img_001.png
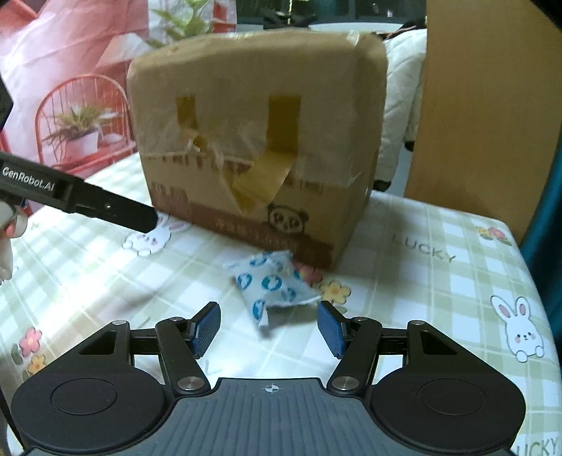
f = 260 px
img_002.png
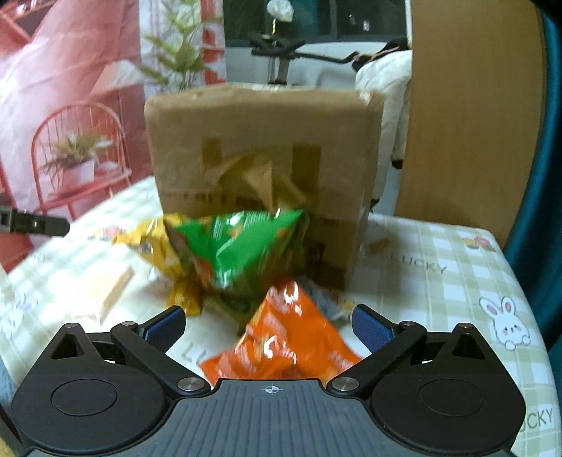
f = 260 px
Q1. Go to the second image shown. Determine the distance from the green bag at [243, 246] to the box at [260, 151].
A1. 10.7 centimetres.

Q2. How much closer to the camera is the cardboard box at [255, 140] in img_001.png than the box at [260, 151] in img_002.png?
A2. 3.7 centimetres.

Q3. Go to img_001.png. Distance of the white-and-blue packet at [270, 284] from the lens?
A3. 21.7 centimetres.

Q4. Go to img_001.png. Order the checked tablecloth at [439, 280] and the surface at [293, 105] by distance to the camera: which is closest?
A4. The surface at [293, 105].

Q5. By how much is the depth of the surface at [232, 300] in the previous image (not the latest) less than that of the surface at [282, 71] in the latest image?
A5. 85.5 centimetres.

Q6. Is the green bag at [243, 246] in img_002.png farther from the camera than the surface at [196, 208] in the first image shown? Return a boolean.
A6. False

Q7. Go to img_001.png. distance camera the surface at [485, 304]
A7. 21.7 centimetres.

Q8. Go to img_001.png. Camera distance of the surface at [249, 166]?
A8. 24.1 centimetres.

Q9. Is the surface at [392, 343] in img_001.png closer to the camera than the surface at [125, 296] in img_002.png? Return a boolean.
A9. True

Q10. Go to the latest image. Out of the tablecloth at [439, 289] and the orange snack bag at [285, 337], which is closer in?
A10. The orange snack bag.

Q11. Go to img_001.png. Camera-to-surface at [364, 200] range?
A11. 33.4 centimetres.

